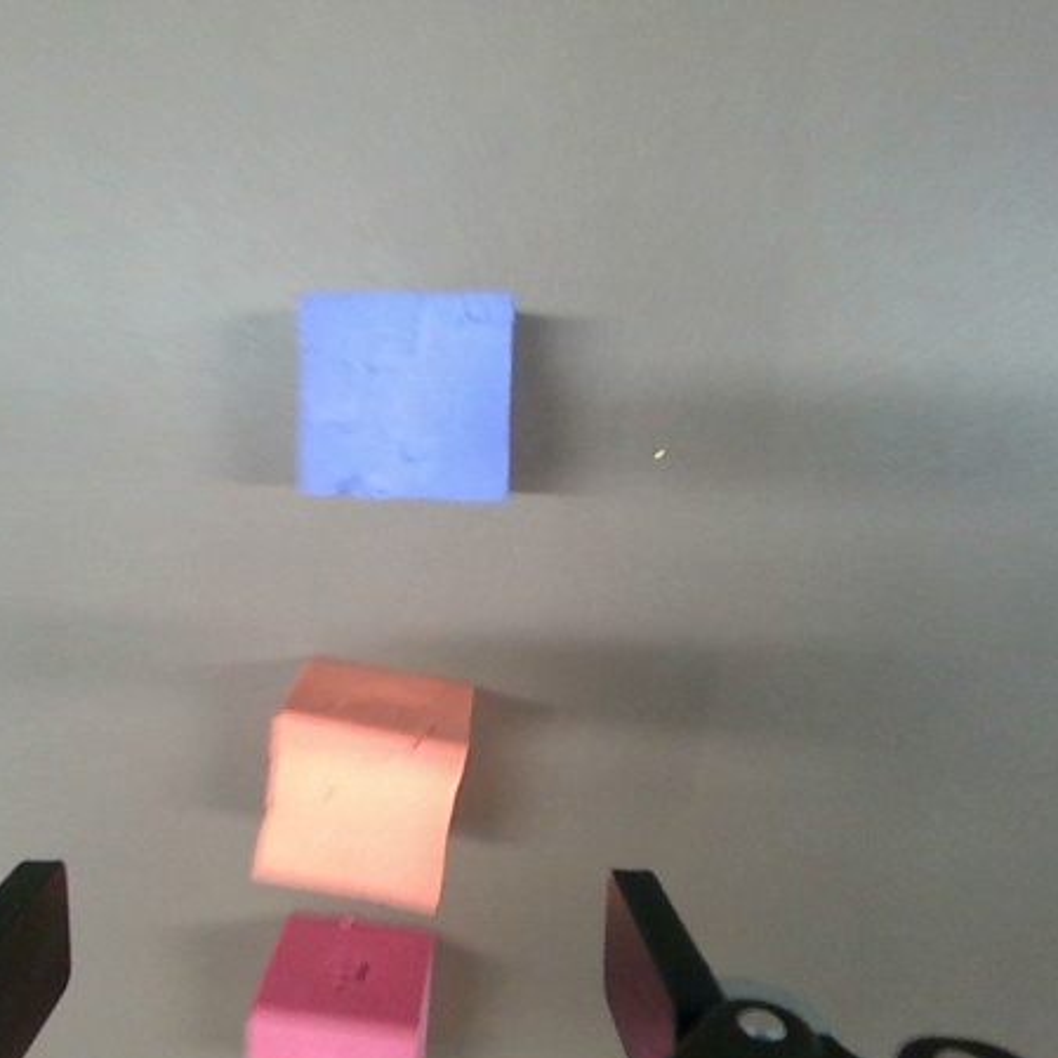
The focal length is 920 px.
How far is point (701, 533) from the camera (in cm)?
31.8
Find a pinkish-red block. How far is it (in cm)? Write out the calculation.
Pixel: (340, 1023)
Edges: (249, 1020), (425, 1035)
Size in pixels = sqrt((425 - 249)^2 + (1035 - 1020)^2) = 177 px
Real size: about 6.2 cm
Depth = focal length * real size / size in pixels = 920 * 6.2 / 177 = 32.2 cm
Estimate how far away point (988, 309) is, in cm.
29.1
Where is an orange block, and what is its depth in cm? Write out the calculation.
Pixel: (364, 790)
Edges: (339, 895), (383, 671)
Size in pixels = sqrt((383 - 339)^2 + (895 - 671)^2) = 228 px
Real size: about 7.9 cm
Depth = focal length * real size / size in pixels = 920 * 7.9 / 228 = 31.9 cm
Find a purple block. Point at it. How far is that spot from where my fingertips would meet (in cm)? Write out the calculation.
Where the fingertips would meet: at (338, 920), depth: about 16.4 cm
Purple block: at (408, 397), depth: about 26.3 cm
Ahead = object depth - fingertip depth = 26.3 - 16.4 = 9.9 cm
Right of the fingertips: about 1.4 cm
Down from the fingertips: about -11.4 cm
Distance = sqrt(ahead^2 + right^2 + down^2) = sqrt(9.9^2 + 1.4^2 + (-11.4)^2) = 15.2 cm
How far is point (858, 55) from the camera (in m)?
0.280
